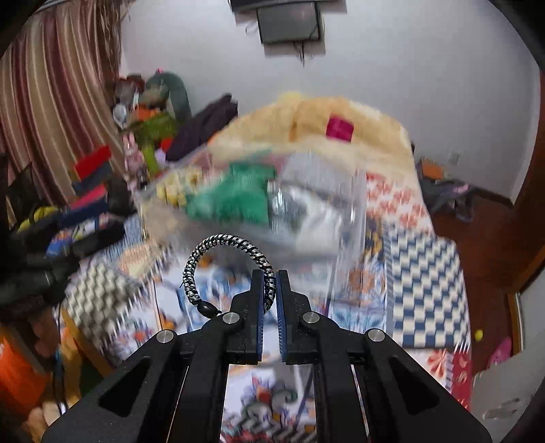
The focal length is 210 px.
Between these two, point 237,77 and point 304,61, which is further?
point 237,77

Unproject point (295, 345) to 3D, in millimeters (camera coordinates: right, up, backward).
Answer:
(10, -41, -63)

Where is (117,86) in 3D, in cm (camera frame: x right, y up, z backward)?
(-146.9, 137.5, -132.4)

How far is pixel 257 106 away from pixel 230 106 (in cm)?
66.2

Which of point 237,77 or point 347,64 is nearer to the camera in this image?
point 347,64

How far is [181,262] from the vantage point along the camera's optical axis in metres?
0.25

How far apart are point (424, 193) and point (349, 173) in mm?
949

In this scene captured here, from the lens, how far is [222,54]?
1174 millimetres

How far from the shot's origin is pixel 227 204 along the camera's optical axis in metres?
0.18

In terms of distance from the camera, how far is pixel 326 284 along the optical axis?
0.21 metres

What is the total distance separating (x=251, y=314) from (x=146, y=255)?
246mm

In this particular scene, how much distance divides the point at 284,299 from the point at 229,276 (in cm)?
15.4

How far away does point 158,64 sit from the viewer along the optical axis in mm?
1323

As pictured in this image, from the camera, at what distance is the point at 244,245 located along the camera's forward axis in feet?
0.40

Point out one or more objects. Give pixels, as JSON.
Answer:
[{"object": "clear plastic box", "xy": [347, 218]}, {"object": "black-and-white braided hair band", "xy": [217, 241]}]

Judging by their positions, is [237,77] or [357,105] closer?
[357,105]

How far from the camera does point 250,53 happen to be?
1.13 m

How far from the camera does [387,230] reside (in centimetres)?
26.6
